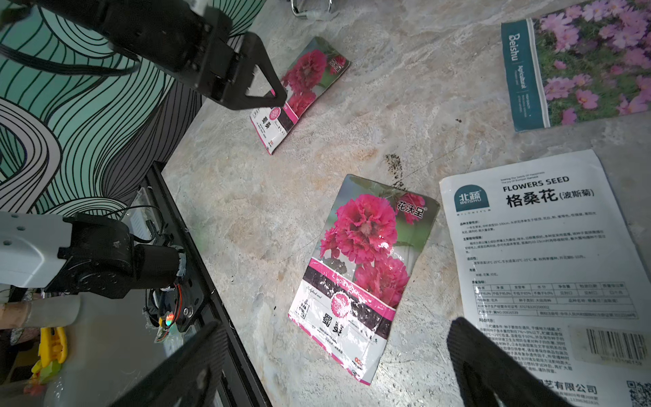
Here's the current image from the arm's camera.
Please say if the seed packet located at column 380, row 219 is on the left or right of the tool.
right

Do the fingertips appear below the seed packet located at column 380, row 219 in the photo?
yes

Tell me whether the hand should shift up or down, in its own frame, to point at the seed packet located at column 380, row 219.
down

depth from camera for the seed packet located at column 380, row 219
about 24.6 centimetres

